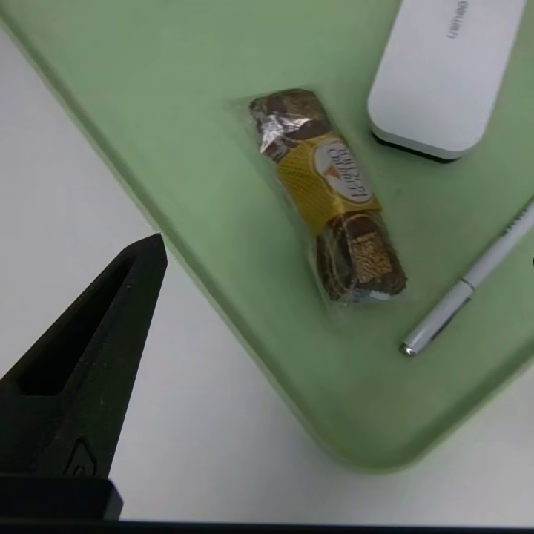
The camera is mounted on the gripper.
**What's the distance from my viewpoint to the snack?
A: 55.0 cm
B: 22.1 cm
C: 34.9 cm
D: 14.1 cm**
B

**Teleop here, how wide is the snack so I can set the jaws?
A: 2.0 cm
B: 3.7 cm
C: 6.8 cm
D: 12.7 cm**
B

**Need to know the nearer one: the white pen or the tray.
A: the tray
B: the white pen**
B

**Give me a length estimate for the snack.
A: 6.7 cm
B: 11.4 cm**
B

